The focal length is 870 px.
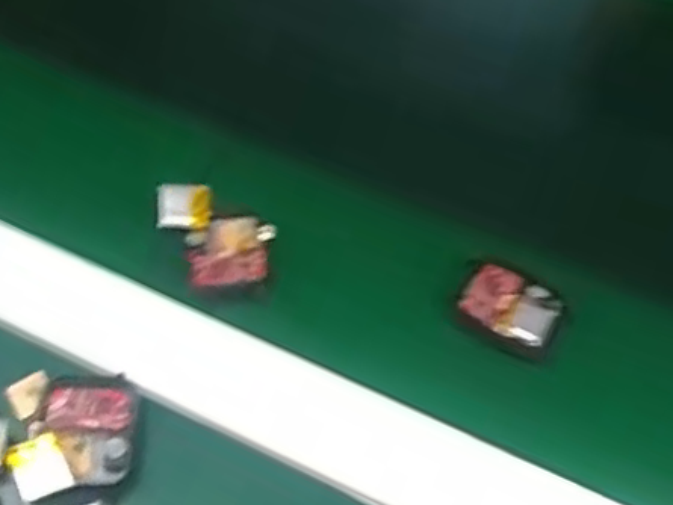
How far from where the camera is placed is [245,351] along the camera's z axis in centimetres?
50.2

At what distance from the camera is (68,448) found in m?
0.316

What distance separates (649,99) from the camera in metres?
1.091

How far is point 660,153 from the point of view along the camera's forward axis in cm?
110.3

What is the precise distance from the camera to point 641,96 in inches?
42.94

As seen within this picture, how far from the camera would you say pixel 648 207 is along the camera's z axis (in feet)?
3.669

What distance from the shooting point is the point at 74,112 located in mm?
766

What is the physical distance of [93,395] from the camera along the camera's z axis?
0.321 meters

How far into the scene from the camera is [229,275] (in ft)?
1.206
